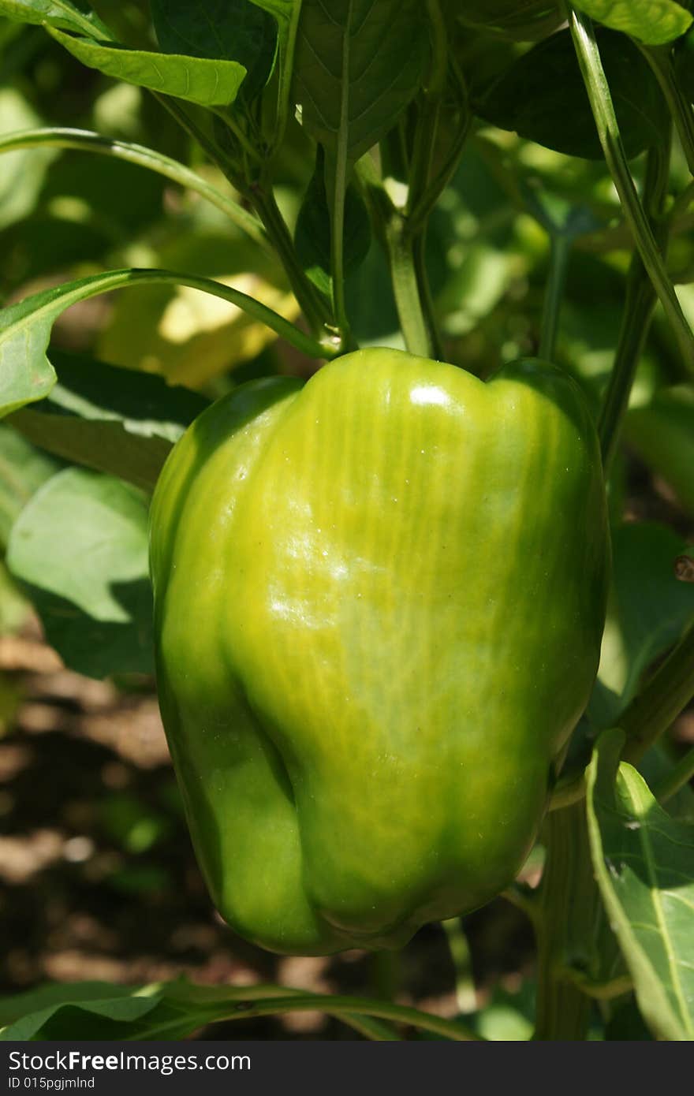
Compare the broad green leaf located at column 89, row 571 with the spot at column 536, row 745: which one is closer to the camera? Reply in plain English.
Checking the broad green leaf located at column 89, row 571 against the spot at column 536, row 745, the one with less depth is the spot at column 536, row 745.
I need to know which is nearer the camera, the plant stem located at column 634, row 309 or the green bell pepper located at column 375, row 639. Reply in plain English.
The nearer to the camera, of the plant stem located at column 634, row 309 and the green bell pepper located at column 375, row 639, is the green bell pepper.
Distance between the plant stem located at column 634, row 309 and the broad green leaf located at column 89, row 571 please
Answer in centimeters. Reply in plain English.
The distance separating the plant stem located at column 634, row 309 and the broad green leaf located at column 89, row 571 is roughly 14.4 cm.
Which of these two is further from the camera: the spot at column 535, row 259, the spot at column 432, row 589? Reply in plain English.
Seen from the camera, of the spot at column 535, row 259 and the spot at column 432, row 589 the further one is the spot at column 535, row 259.
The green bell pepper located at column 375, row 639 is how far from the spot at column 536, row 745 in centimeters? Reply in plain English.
From the spot at column 536, row 745 to the green bell pepper located at column 375, row 639 it is 3.4 cm.
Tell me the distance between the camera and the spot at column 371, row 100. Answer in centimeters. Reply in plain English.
Along the camera's viewing axis, the spot at column 371, row 100 is 31.8 cm out.
